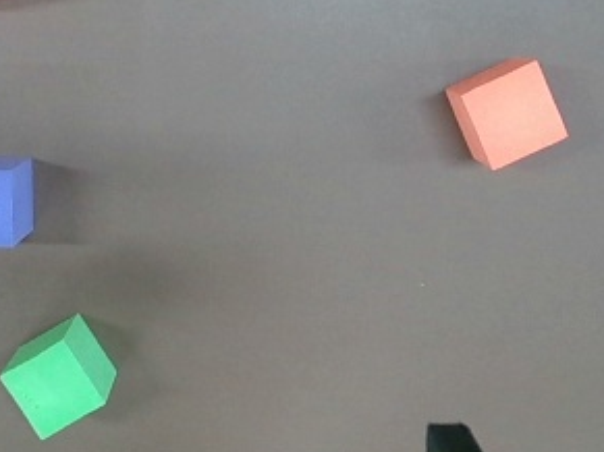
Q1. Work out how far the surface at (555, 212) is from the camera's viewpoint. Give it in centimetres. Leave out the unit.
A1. 66.9

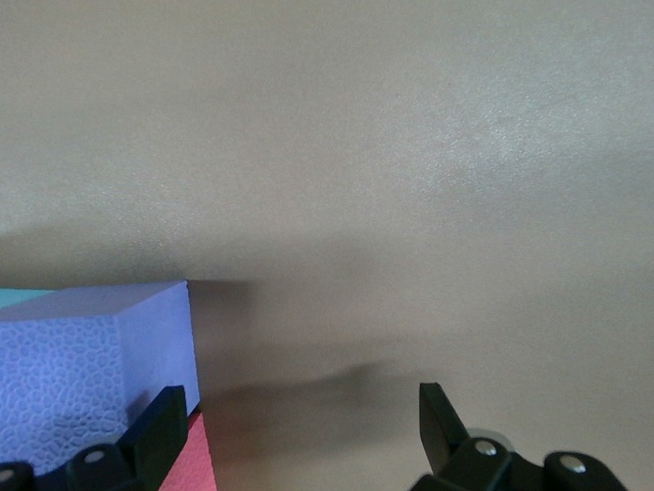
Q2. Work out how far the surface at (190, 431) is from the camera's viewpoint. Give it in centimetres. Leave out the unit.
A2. 18.2

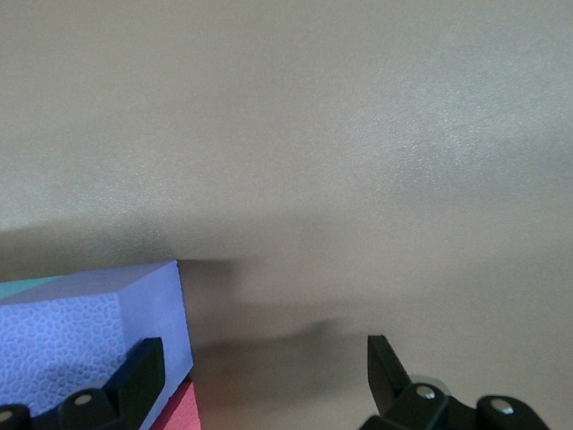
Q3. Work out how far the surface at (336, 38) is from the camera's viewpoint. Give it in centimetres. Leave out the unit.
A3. 17.3

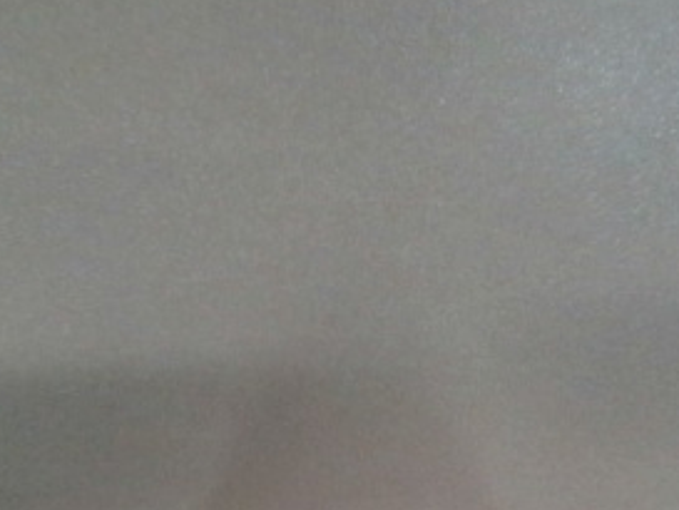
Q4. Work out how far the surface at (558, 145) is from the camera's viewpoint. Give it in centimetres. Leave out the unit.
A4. 18.5

